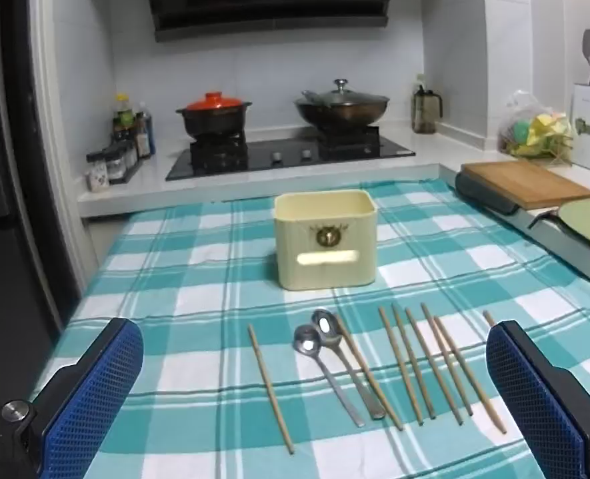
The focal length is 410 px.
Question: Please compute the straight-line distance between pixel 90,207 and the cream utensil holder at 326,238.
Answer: 72.2 centimeters

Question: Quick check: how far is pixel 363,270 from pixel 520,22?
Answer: 103.5 centimeters

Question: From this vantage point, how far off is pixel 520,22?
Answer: 103.8 centimeters

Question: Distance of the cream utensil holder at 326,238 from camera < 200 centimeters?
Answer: yes

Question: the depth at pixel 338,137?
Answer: 130.3 centimeters

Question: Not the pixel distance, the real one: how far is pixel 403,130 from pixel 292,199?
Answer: 104.1 centimeters

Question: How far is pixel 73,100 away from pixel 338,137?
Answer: 83.2 centimeters

